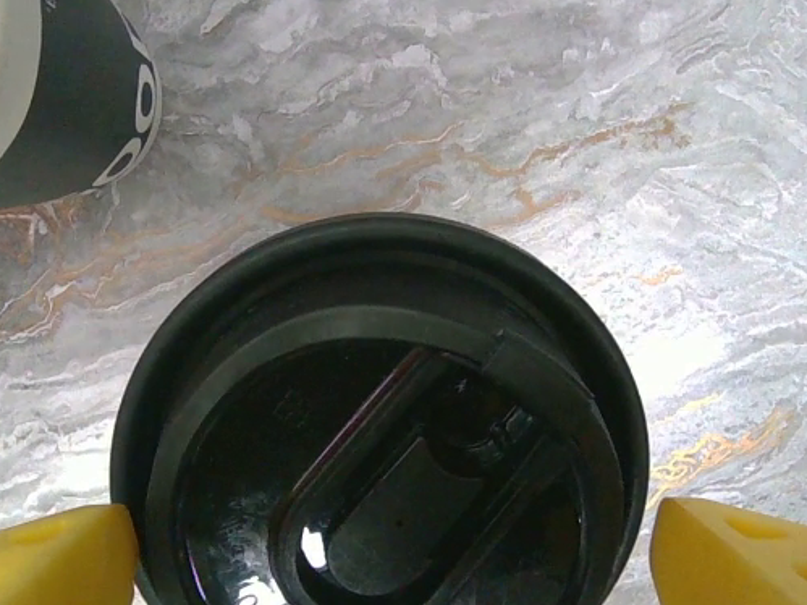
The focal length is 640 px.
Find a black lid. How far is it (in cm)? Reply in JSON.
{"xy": [379, 455], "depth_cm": 8.9}
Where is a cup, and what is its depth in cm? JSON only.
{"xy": [8, 88], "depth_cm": 10.9}
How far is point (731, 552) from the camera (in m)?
0.07
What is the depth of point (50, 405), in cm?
22.4
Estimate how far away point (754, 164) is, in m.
0.21
